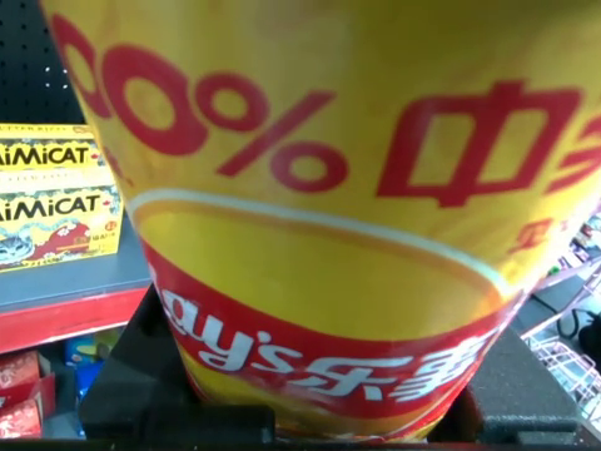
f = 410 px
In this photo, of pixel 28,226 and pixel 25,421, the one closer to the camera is pixel 28,226.
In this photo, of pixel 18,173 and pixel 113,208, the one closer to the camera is pixel 18,173.
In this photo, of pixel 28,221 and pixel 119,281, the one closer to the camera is pixel 28,221.
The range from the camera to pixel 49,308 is 401 millimeters.
